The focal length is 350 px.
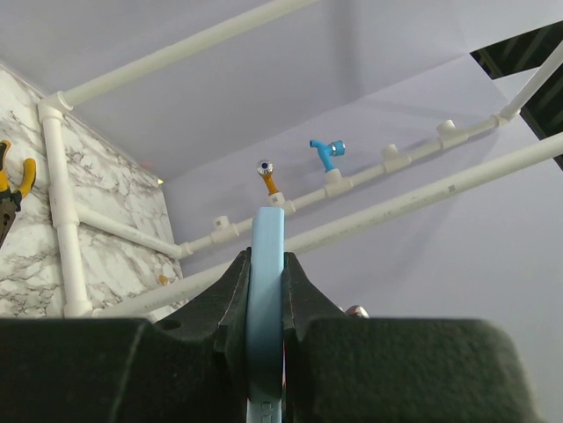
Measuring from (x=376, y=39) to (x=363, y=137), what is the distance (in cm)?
23.5

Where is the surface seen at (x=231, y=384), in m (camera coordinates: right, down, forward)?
(-0.012, 0.038, 0.078)

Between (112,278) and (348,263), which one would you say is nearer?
(112,278)

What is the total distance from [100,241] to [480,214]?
0.799m

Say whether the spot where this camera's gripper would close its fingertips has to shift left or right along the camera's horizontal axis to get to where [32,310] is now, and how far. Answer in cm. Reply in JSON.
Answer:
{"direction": "left", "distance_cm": 30.0}

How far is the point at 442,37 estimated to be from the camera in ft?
2.747

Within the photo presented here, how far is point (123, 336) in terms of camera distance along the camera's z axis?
0.035 meters

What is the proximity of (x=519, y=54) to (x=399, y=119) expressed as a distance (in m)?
2.096

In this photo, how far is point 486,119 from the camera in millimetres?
809

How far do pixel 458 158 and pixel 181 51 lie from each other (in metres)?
0.660

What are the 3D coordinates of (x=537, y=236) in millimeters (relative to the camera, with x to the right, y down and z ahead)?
(556, 45, 750)

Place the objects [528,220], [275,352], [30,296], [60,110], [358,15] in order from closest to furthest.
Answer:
[275,352], [30,296], [60,110], [358,15], [528,220]

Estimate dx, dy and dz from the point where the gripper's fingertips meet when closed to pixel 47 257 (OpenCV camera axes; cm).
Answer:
(-31.8, 3.8, 32.0)

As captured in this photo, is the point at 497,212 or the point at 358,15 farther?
the point at 497,212

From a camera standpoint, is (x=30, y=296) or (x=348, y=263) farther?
(x=348, y=263)

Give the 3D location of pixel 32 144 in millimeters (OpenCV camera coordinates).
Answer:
(-389, -110, 528)

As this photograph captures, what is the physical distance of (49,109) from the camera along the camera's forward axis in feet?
1.845

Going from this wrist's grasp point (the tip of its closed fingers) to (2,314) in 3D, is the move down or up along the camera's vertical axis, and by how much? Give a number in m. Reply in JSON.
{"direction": "down", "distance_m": 0.090}

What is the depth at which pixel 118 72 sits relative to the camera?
1.833 ft

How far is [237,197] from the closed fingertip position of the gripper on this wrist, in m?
0.802

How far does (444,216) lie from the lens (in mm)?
807

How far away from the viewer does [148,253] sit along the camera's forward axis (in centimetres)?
74.7

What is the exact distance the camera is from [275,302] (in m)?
0.113

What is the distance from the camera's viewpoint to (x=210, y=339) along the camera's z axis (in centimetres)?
5.9

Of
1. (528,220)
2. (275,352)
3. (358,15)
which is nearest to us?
(275,352)

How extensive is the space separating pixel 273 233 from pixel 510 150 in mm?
875

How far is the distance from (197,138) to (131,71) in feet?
1.054
